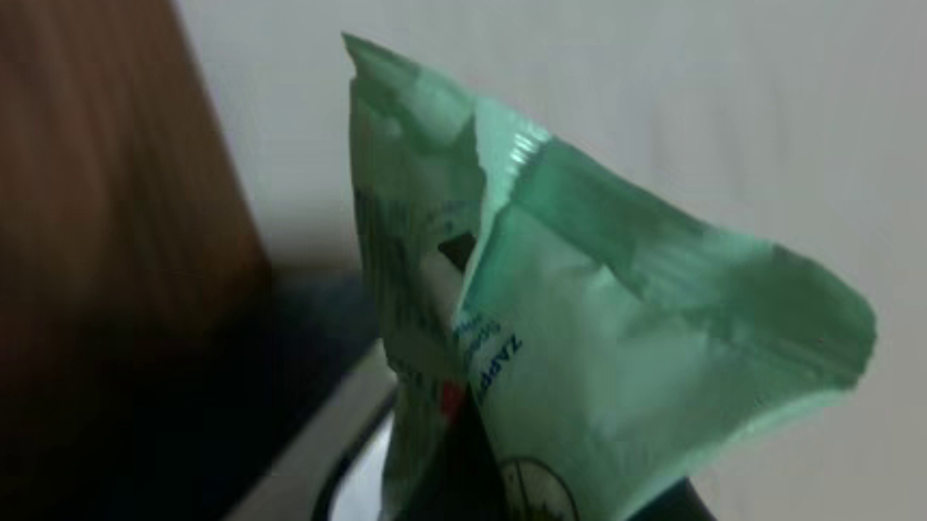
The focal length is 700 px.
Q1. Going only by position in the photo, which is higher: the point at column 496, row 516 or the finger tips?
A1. the finger tips

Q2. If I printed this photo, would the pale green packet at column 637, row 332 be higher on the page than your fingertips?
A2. yes

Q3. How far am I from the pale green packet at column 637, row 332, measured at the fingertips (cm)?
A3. approx. 2.8 cm

